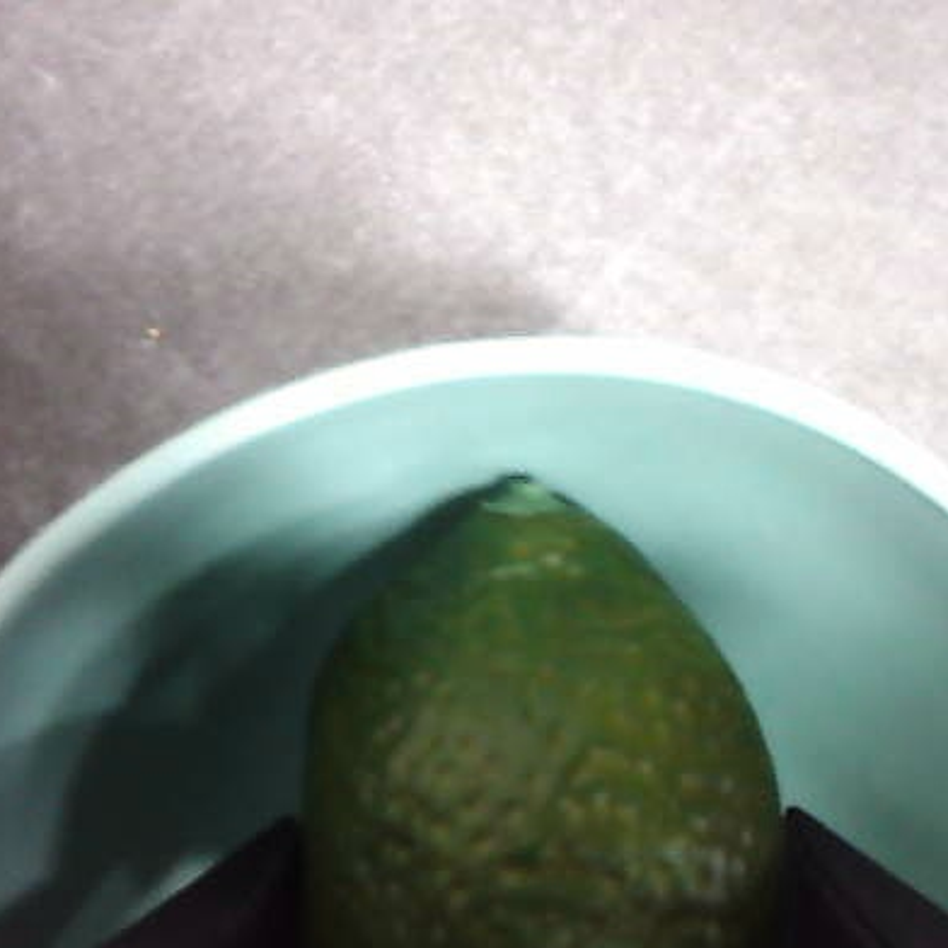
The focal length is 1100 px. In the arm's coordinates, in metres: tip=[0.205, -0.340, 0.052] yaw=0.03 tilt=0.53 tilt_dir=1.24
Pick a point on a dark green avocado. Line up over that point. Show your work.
Dark green avocado: at (540, 825)
Spot straight below the gripper: (554, 845)
Gap right in the image ≈ -0.008 m
Gap up in the image ≈ 0.005 m
Image right, in the arm's axes = (cos(yaw), sin(yaw)) = (cos(0.03), sin(0.03)) = (1.000, 0.030)
Image up, in the arm's axes = (-sin(yaw), cos(yaw)) = (-0.030, 1.000)
Move = gap right × image right + gap up × image up = -0.008 × (1.000, 0.030) + 0.005 × (-0.030, 1.000) = (-0.008, 0.005) m
Target = tip + move = (0.205, -0.340) + (-0.008, 0.005) = (0.197, -0.335) m
Length of the move = √((-0.008)² + 0.005²) = 0.009 m
Lined up before moving (within 0.02 m)? 0.009 < 0.02, so yes
